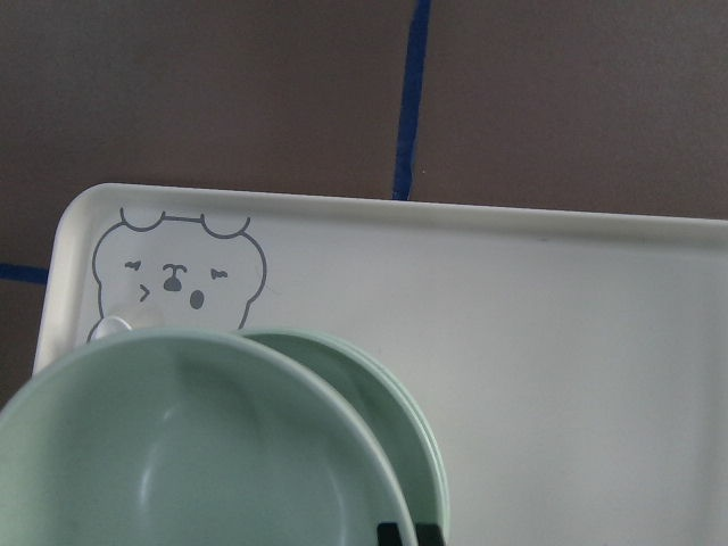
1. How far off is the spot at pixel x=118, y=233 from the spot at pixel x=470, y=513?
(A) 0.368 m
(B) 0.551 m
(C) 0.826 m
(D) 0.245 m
(D) 0.245 m
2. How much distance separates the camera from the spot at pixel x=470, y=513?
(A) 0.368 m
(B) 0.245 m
(B) 0.245 m
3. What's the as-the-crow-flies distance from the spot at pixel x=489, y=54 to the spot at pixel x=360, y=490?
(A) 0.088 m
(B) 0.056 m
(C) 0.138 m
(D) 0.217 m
(D) 0.217 m
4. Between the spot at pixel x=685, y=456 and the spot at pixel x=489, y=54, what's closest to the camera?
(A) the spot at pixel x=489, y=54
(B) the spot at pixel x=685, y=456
(B) the spot at pixel x=685, y=456
